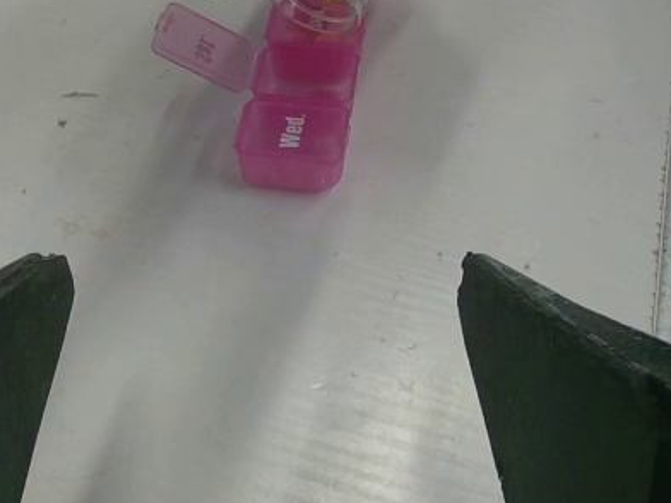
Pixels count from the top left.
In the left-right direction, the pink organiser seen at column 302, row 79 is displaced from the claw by 0.015 metres right.
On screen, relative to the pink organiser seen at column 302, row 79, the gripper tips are lower.
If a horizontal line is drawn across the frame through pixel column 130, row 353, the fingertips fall above it.
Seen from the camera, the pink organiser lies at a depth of 0.258 metres.
